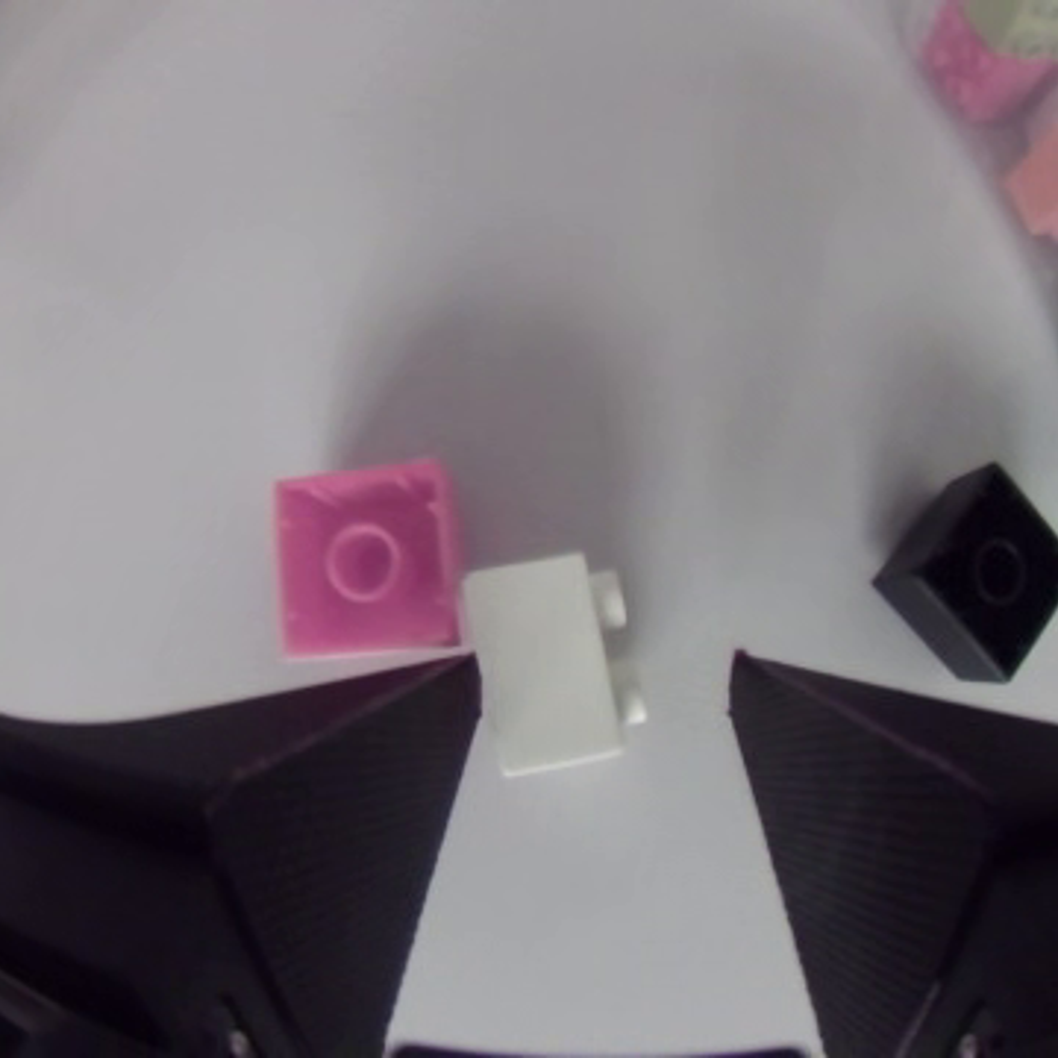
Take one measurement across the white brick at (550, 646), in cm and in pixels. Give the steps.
True span: about 3.2 cm
Opposite edges: (533, 559), (574, 763)
Apparent span = sqrt((574 - 533)^2 + (763 - 559)^2) = 208 px
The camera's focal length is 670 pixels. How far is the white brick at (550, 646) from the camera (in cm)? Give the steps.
Depth = focal length * true span / apparent span = 670 * 3.2 / 208 = 10.3 cm
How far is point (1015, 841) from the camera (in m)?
0.038
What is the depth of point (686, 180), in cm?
15.1
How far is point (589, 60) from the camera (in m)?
0.159
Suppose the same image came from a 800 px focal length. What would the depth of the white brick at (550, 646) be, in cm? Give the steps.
Depth = focal length * true span / apparent span = 800 * 3.2 / 208 = 12.3 cm
